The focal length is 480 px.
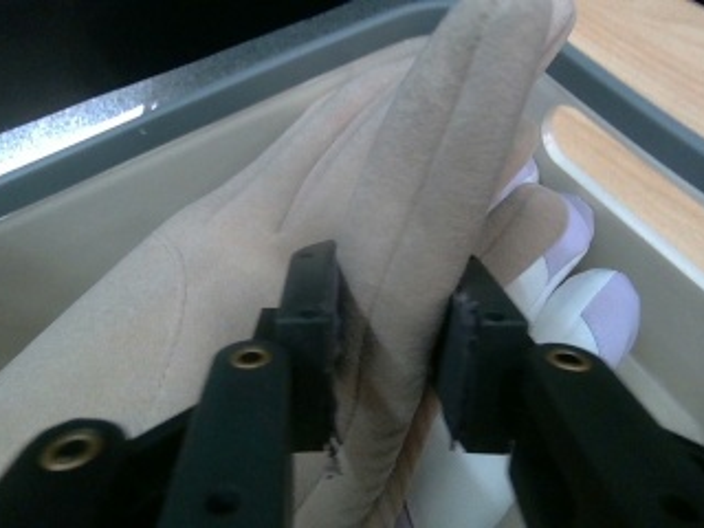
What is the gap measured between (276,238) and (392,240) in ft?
0.094

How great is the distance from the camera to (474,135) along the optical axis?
0.272ft

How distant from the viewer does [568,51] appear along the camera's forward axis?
157 mm

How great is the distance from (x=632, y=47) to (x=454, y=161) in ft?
0.906

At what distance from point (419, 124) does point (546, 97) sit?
10.5 cm

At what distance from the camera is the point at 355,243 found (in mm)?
91

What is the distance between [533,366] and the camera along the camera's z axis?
0.230 ft

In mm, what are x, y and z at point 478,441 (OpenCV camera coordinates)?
(21, 29, 79)

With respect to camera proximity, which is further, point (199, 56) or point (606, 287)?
point (199, 56)

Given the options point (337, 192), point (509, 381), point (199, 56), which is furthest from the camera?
point (199, 56)

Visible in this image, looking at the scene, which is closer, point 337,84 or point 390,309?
point 390,309

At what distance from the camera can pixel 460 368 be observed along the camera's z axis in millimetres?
79

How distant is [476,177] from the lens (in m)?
0.084

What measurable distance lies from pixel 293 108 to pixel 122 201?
0.223 ft

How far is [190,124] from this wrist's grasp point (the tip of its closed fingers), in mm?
92

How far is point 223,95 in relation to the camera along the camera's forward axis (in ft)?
0.517

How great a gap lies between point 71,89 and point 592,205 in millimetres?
1135

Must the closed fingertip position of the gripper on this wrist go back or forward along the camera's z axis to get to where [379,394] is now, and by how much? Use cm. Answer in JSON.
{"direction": "back", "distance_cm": 2.1}

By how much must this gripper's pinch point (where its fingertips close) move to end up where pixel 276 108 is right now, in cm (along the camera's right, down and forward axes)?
(-3.1, -6.3, 5.5)

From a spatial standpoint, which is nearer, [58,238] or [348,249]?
[348,249]

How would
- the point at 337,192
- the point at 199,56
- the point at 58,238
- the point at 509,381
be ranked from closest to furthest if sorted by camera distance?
the point at 509,381 → the point at 337,192 → the point at 58,238 → the point at 199,56

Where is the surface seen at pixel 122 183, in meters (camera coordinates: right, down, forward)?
(-0.077, -0.027, 0.156)

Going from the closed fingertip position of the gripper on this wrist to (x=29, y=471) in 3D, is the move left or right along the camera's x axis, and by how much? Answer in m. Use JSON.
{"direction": "left", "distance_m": 0.040}

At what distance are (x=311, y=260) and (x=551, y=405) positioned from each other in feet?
0.160

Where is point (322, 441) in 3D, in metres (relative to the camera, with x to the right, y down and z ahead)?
(-0.005, 0.028, 0.076)

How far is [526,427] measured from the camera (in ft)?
0.228

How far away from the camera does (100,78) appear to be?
1.002 metres
